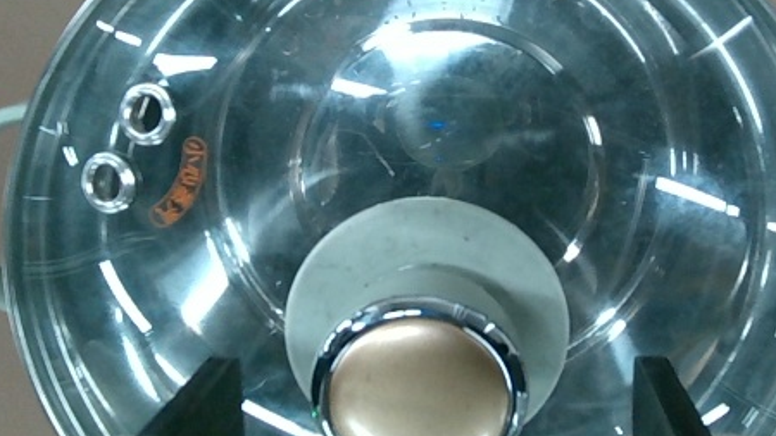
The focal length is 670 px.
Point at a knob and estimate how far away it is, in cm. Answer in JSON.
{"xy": [414, 392], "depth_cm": 14.0}
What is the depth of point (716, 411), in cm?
19.6
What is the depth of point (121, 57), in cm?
18.2
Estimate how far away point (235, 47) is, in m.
0.191
